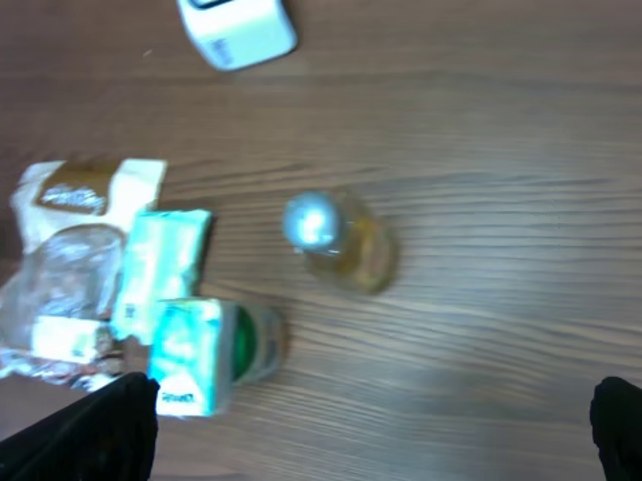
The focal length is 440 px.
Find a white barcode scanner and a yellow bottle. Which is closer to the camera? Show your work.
White barcode scanner: at (242, 34), depth ≈ 40.5 cm
Yellow bottle: at (343, 239), depth ≈ 24.7 cm
Compare the depths: 24.7 < 40.5
Closer to the camera: yellow bottle
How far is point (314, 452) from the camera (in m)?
0.364
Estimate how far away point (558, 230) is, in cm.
36.3
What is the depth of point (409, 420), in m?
0.355
